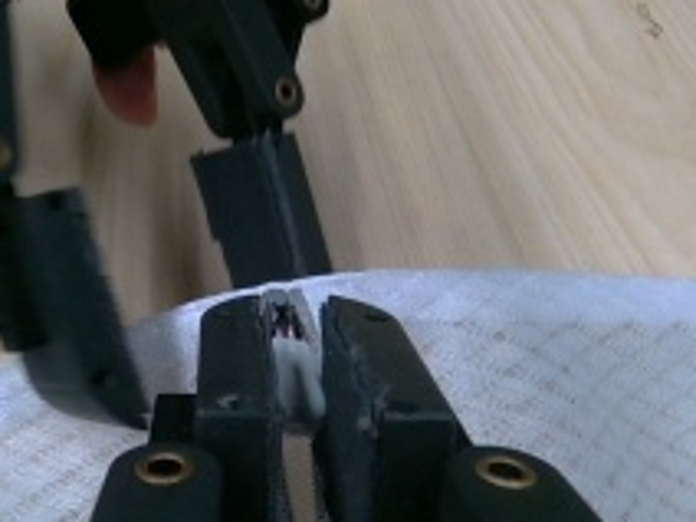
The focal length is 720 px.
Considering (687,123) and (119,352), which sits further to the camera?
(687,123)

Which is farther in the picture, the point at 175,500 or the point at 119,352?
the point at 119,352

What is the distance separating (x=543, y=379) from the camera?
0.481ft

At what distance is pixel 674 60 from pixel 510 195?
0.08m

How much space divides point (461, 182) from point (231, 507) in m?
0.15

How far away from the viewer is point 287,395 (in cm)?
9.3

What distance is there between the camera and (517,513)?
0.07 metres

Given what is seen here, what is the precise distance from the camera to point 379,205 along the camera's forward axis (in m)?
0.21

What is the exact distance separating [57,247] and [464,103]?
0.528 feet

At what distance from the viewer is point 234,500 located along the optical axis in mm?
72

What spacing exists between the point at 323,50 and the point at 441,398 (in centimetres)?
19.0

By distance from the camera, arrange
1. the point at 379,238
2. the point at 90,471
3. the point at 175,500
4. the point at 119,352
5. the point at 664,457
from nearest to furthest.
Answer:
the point at 175,500, the point at 119,352, the point at 90,471, the point at 664,457, the point at 379,238

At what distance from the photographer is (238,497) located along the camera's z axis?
72mm

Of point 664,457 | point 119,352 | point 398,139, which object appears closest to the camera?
point 119,352

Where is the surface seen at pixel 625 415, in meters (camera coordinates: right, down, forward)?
(0.054, 0.031, 0.152)

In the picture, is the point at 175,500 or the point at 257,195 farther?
the point at 257,195

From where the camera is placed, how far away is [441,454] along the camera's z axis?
7.3 cm

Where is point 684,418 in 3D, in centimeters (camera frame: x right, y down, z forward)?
(6.8, 3.3, 15.8)

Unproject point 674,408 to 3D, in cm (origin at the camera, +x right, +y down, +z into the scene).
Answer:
(6.6, 3.1, 15.9)

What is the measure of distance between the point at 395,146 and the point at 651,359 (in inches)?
3.67

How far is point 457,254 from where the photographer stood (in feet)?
0.65

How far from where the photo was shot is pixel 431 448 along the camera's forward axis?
7.3cm
